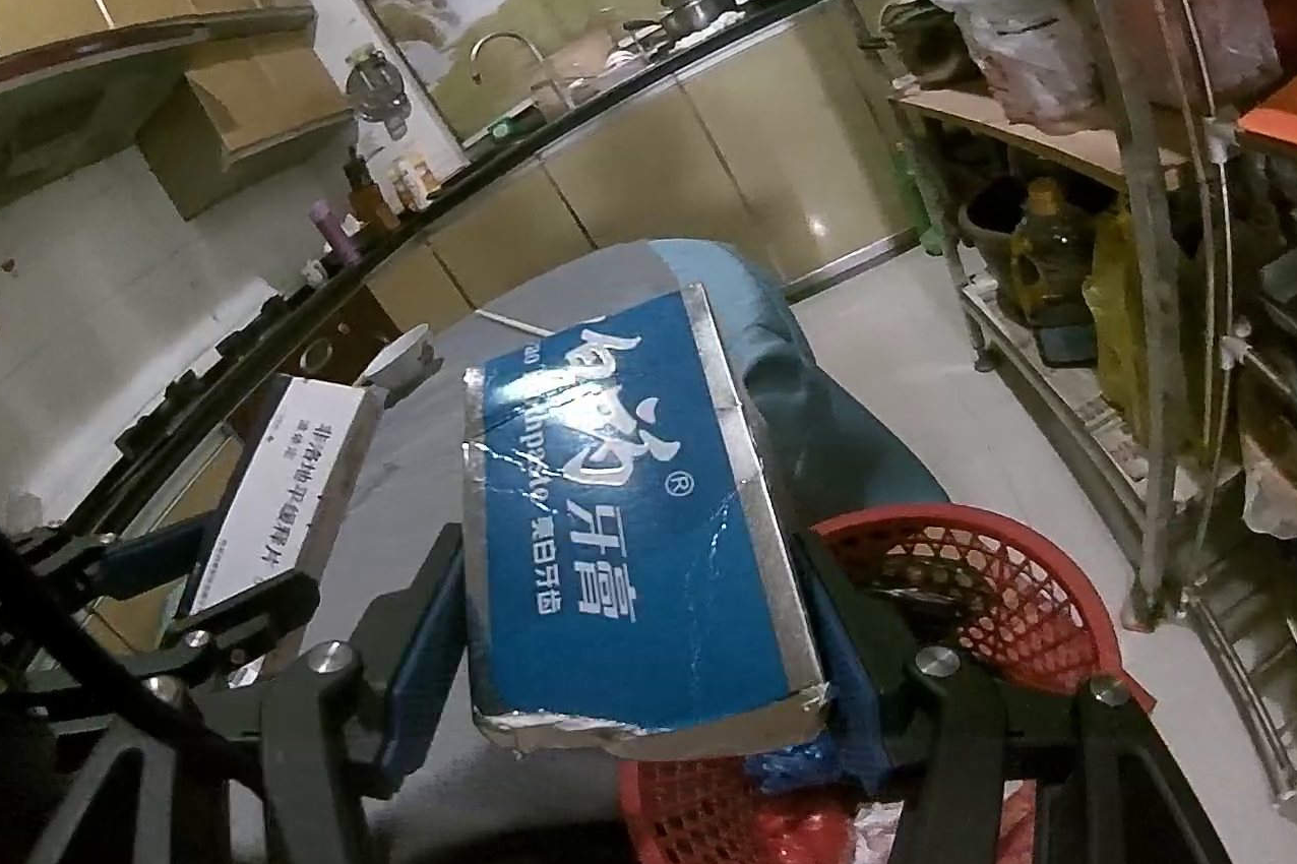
What width must the gripper clear to close on the blue toothpaste box, in inches? Say it as you would aloud. Answer: two inches
Which has more distance from the camera: the red basket or the white bowl? Answer: the white bowl
what's the real distance the white bowl at pixel x=399, y=364 to the blue toothpaste box at pixel x=637, y=612
Give it in inches. Say it as you would aloud. Answer: thirty-two inches
